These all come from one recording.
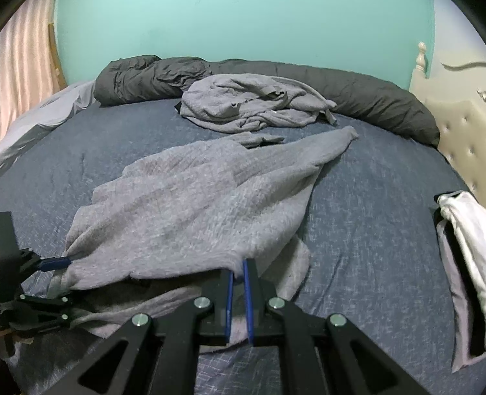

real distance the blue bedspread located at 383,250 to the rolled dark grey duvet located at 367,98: 63.8 centimetres
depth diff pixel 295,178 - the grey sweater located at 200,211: 7.6 centimetres
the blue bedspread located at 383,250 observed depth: 26.3 centimetres
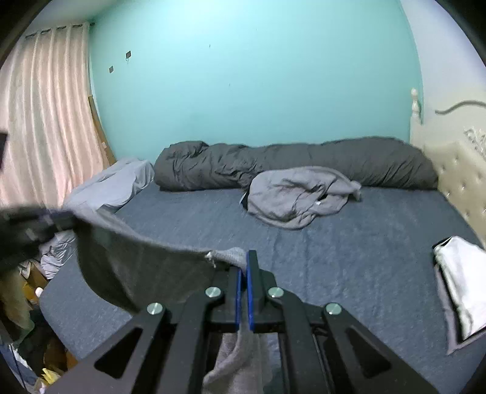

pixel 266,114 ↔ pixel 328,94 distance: 43.2 centimetres
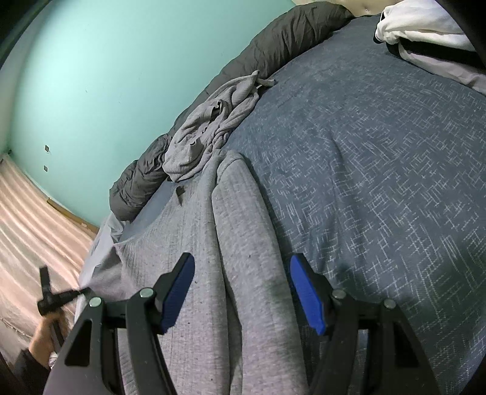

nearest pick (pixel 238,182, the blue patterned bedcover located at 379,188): the blue patterned bedcover located at 379,188
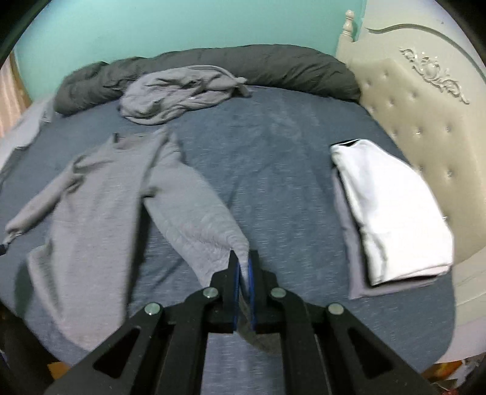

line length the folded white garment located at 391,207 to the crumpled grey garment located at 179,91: 76.6 centimetres
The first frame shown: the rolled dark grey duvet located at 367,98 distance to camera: 60.0 centimetres
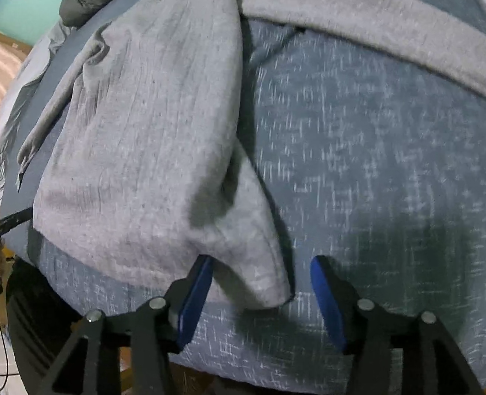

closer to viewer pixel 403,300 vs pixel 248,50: pixel 403,300
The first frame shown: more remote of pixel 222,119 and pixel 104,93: pixel 104,93
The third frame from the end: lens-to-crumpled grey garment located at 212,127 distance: 58.3 centimetres
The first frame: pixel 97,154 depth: 45.1 centimetres
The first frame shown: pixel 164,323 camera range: 6.4 centimetres
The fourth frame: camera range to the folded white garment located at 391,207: 25.8 centimetres
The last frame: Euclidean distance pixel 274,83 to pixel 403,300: 18.9 centimetres
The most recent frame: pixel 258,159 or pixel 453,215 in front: pixel 453,215
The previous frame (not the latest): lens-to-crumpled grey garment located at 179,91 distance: 59.3 centimetres
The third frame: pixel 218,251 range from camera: 22.3 centimetres
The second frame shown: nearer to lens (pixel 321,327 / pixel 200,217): pixel 321,327
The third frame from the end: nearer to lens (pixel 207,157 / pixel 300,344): pixel 300,344
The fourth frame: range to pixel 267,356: 22.5 centimetres
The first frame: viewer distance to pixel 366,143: 54.4 centimetres
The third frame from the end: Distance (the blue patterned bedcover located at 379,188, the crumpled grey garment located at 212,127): 55.9 centimetres
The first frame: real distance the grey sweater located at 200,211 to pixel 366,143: 58.4 centimetres
